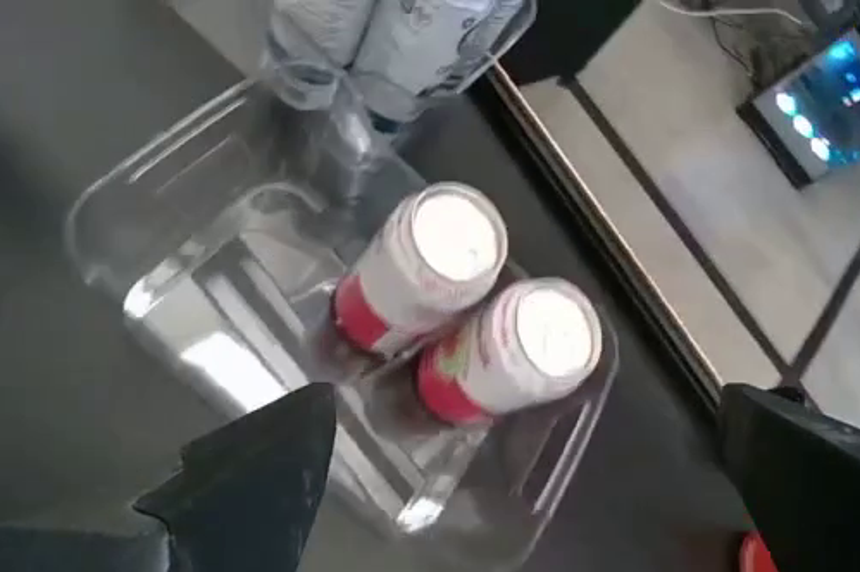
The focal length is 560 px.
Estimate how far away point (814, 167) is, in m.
2.36
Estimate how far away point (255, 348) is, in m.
0.34
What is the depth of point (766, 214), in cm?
226.5
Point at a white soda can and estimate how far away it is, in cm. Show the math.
Pixel: (423, 274)
Endpoints: (376, 237), (468, 307)
Size in the image = sqrt((468 - 376)^2 + (307 - 237)^2) = 116 px
Actual size ≈ 6.0 cm
Distance from the camera = focal length * actual size / size in the image = 560 * 6.0 / 116 = 29.0 cm
